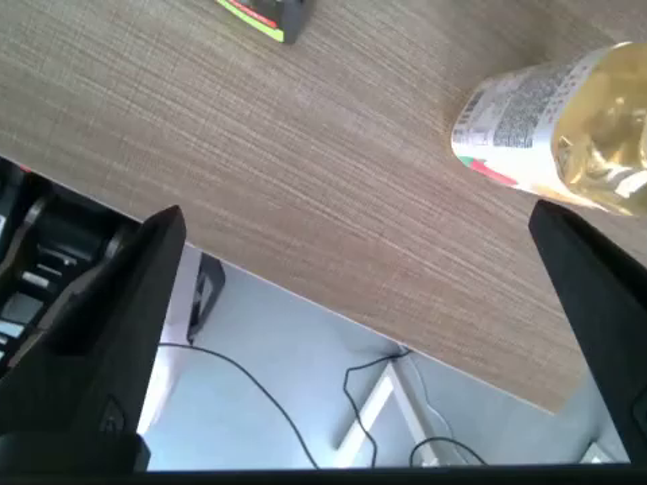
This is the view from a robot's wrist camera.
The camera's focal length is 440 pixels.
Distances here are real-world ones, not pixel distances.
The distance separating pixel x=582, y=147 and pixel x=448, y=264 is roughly sixteen centimetres.
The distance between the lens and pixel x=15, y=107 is twenty-seven centimetres.
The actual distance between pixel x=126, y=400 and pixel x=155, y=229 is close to four centimetres.
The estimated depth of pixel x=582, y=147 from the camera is seventeen centimetres.
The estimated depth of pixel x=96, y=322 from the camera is eight centimetres.
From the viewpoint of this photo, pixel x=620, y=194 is seventeen centimetres away.
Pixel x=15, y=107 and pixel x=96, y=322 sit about twenty-six centimetres from each other.
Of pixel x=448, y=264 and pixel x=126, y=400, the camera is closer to pixel x=126, y=400.
